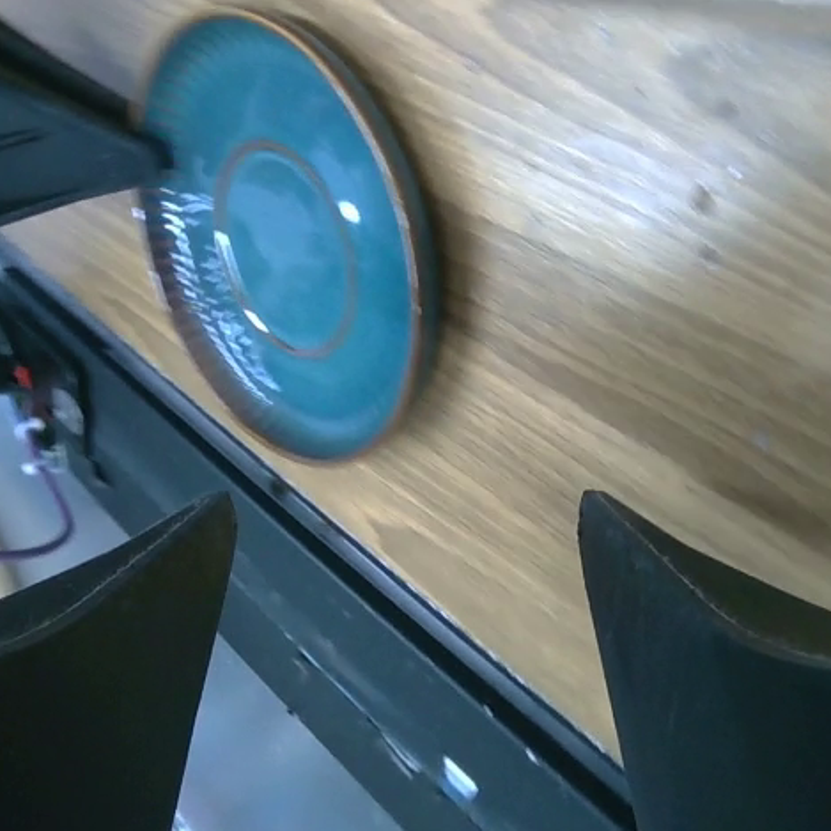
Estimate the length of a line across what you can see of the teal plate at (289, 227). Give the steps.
Real span ≈ 13.1 cm
Edge pixels: (215, 15), (361, 452)
Span in the image = √((361 - 215)² + (452 - 15)²) = 461 px
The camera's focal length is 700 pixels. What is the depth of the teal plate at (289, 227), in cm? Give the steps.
Depth = focal length · real span / span in the image = 700 · 13.1 / 461 = 19.9 cm
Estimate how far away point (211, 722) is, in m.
0.478
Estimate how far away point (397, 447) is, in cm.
22.8
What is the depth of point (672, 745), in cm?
9.0
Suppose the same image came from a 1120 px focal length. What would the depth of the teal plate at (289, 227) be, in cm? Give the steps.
Depth = focal length · real span / span in the image = 1120 · 13.1 / 461 = 31.8 cm
